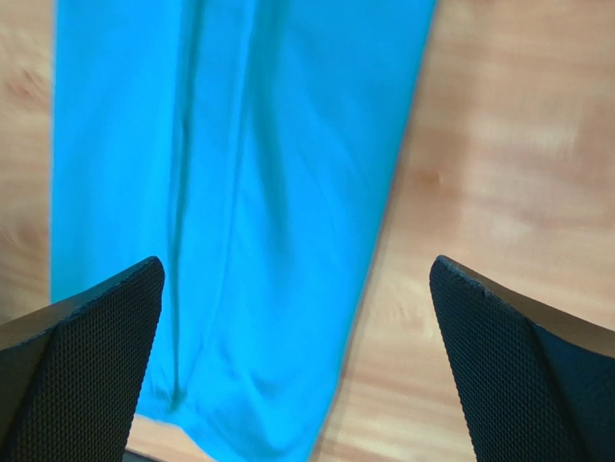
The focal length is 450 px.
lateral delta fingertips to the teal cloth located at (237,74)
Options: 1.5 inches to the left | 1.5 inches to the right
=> 1.5 inches to the left
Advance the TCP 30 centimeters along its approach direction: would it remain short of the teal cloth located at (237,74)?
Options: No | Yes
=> No
